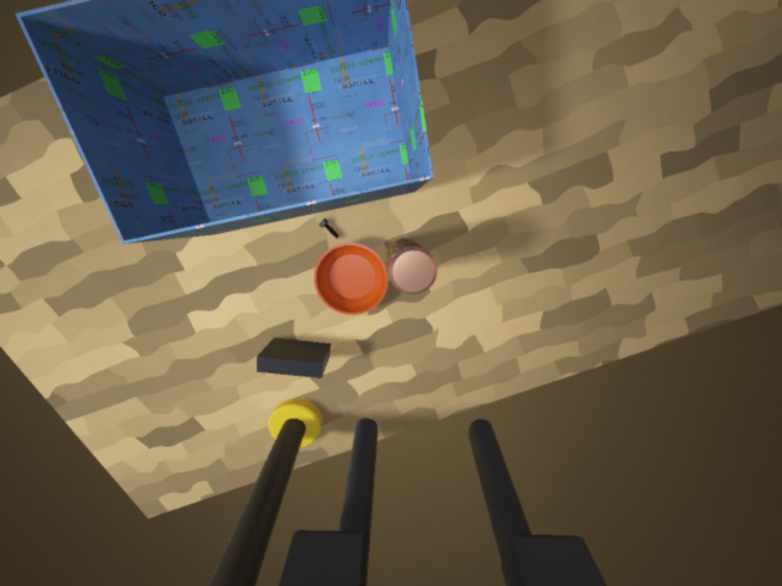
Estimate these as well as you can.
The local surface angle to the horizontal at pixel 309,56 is 89 degrees.
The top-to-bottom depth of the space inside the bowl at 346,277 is 2.1 cm.
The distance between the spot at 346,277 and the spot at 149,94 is 32.4 cm.
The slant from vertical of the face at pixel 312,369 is 89 degrees.
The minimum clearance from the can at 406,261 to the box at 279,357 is 16.3 cm.
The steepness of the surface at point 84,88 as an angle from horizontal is 90 degrees.
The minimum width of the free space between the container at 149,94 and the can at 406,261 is 6.0 cm.
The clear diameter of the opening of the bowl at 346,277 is 10.1 cm.
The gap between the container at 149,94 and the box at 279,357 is 17.6 cm.
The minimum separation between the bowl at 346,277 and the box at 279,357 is 6.7 cm.
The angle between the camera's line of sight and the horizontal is 75 degrees.
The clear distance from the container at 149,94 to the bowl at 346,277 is 4.8 cm.
